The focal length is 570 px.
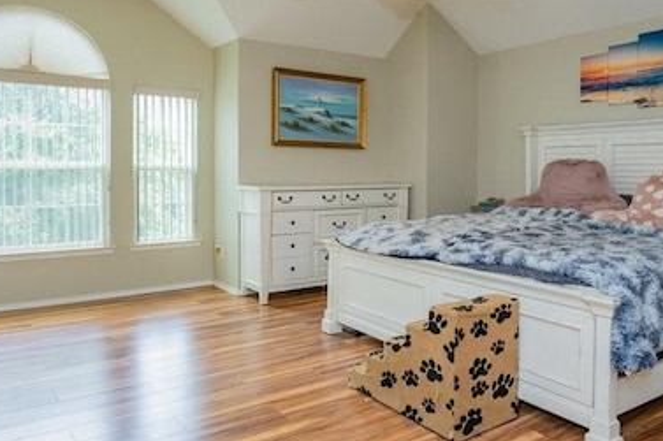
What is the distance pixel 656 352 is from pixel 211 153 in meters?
4.26

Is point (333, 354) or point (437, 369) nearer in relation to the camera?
point (437, 369)

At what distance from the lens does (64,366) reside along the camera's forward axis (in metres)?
3.49

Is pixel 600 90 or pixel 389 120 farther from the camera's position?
pixel 389 120

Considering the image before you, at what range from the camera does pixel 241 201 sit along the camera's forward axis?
5.17m

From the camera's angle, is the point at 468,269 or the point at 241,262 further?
the point at 241,262

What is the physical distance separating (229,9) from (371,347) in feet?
9.65

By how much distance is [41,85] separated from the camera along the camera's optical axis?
482cm

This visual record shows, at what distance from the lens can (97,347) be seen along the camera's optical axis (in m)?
3.83

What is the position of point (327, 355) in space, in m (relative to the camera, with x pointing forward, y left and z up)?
(3.59, 0.01, -0.81)

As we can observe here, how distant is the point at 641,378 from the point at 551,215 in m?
1.81

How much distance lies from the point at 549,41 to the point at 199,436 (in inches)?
172

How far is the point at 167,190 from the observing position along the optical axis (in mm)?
5445

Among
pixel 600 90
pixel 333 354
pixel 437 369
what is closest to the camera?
pixel 437 369

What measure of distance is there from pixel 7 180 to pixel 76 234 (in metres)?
0.68

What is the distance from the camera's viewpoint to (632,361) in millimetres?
2242

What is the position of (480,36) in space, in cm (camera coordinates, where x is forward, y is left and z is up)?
(547, -148, 183)

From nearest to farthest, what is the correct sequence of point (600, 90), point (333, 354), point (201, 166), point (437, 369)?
1. point (437, 369)
2. point (333, 354)
3. point (600, 90)
4. point (201, 166)

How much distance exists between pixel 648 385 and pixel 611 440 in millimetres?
396

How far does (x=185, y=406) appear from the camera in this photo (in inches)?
114

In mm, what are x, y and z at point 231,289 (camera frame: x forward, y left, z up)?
(5383, 900, -609)

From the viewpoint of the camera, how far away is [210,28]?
513cm

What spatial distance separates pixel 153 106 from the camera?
529 centimetres
